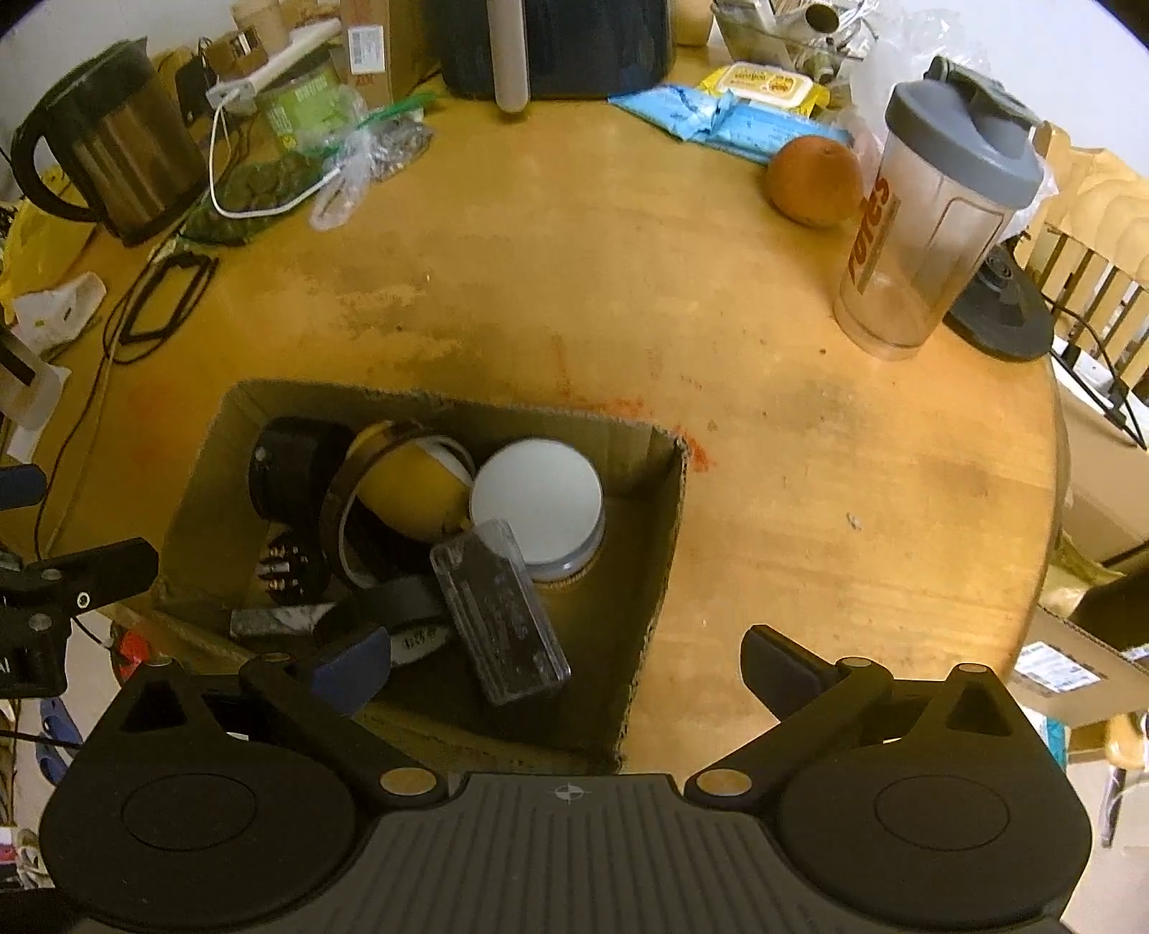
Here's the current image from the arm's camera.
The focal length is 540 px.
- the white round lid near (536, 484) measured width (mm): 53
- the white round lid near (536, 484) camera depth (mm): 217
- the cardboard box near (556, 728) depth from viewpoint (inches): 9
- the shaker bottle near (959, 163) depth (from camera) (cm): 16
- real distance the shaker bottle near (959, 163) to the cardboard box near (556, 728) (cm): 33
